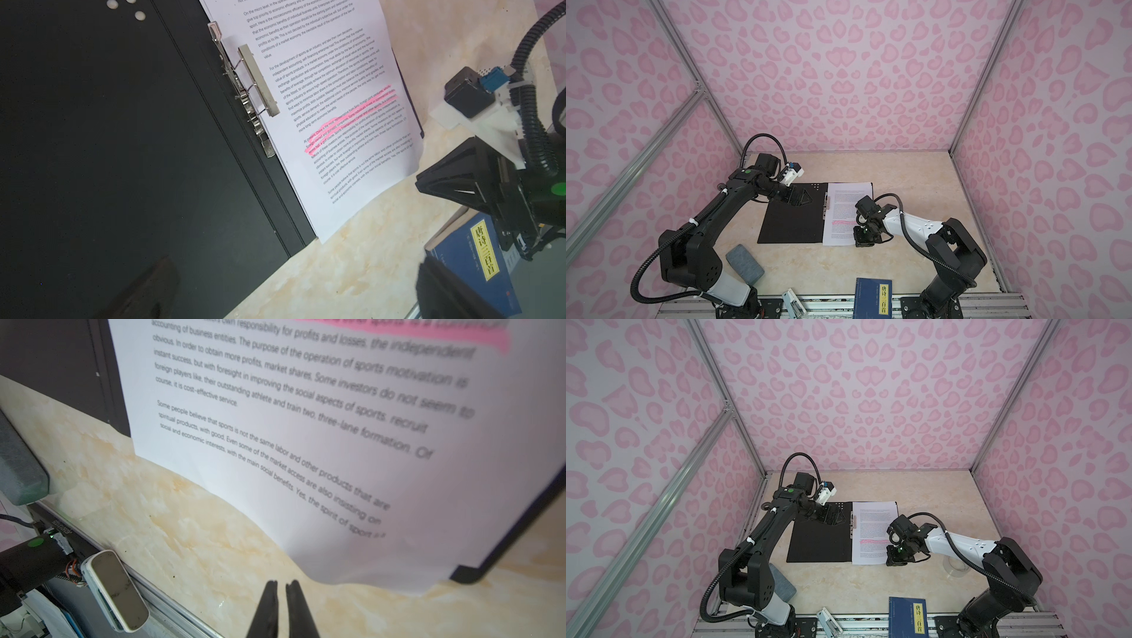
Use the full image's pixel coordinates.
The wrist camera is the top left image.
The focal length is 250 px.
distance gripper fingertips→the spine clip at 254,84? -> 7.2 in
